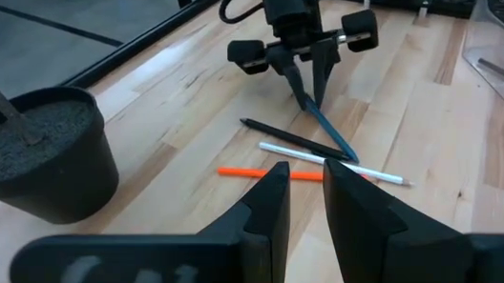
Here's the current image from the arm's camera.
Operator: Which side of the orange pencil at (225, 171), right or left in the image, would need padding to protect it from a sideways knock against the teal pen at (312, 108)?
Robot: right
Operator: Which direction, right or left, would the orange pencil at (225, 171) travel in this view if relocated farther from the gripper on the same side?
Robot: left
